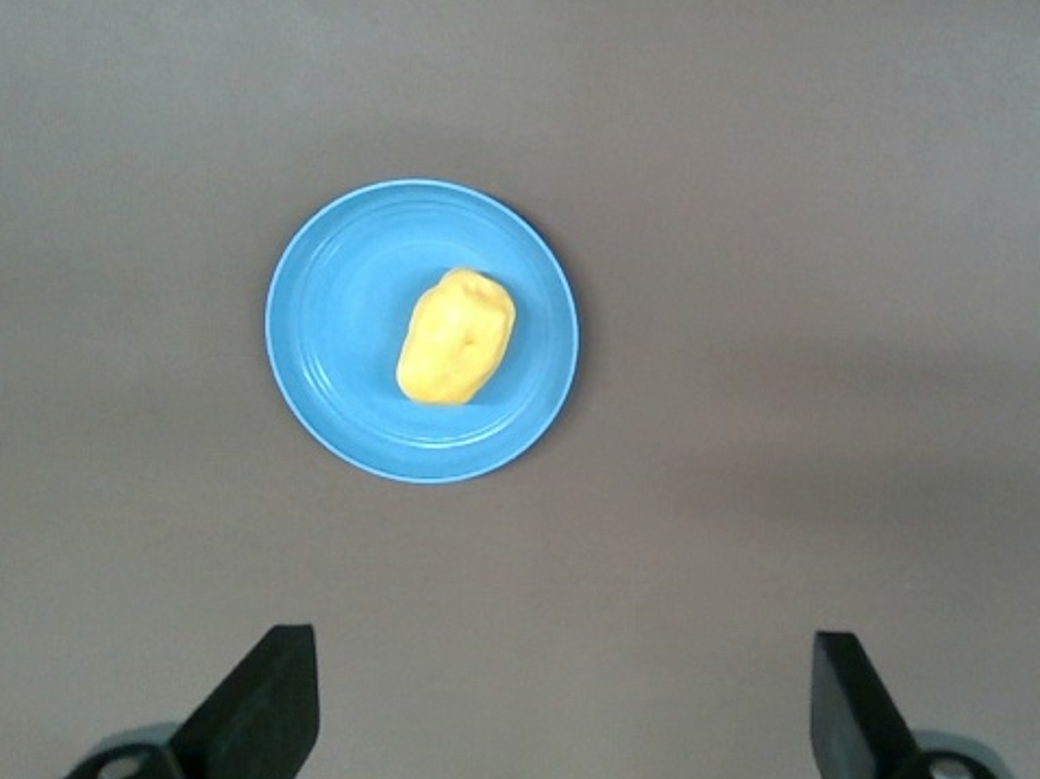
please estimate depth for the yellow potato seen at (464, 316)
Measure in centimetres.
~50.4 centimetres
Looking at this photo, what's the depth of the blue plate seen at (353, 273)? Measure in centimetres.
~54.4 centimetres
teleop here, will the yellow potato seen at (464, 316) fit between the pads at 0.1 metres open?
yes
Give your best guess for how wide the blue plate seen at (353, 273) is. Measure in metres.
~0.199 metres
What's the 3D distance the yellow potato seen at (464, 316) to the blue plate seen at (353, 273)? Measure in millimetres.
~94 millimetres
